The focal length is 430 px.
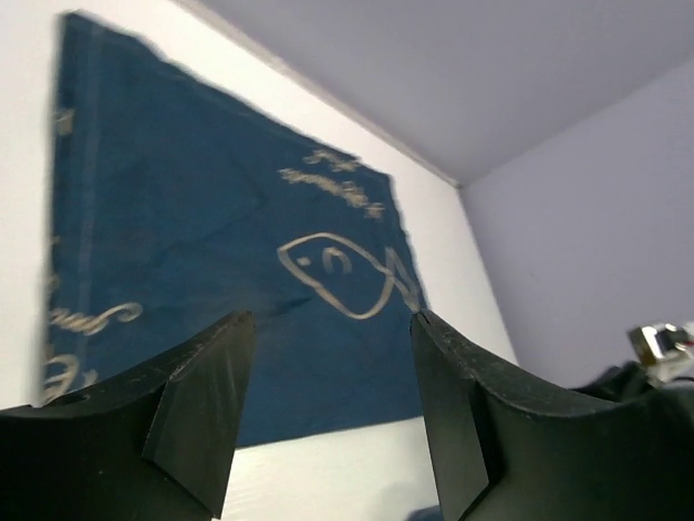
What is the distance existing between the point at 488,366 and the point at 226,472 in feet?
0.244

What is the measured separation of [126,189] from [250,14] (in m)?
0.343

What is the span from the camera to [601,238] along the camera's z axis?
31.57 inches

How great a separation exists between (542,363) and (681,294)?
0.255 meters

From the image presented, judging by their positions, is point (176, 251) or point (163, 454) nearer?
point (163, 454)

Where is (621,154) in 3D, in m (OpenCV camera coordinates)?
(0.517, -0.200, 0.808)

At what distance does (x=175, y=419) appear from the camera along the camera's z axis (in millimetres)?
82

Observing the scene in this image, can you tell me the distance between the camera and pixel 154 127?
37.3 cm

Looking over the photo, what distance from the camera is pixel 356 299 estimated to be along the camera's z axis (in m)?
0.490

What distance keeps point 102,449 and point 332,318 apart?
386mm

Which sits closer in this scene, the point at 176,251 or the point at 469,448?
the point at 469,448

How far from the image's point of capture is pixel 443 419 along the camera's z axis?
3.90 inches

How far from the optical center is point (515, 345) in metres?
0.861

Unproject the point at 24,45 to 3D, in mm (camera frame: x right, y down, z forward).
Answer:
(-236, -158, 319)

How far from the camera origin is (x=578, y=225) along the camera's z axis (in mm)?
835

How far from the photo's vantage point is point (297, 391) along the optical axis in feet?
1.203

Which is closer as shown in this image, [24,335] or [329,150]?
[24,335]

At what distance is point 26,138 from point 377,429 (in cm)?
37.6

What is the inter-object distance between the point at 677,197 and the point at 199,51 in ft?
2.580

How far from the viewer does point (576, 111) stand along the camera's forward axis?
838mm

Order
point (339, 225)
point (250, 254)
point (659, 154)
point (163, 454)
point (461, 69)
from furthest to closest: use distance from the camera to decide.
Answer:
point (659, 154), point (461, 69), point (339, 225), point (250, 254), point (163, 454)

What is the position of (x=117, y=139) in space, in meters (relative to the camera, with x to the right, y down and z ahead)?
(-0.180, -0.094, 0.339)

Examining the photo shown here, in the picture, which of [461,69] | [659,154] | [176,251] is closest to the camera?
[176,251]
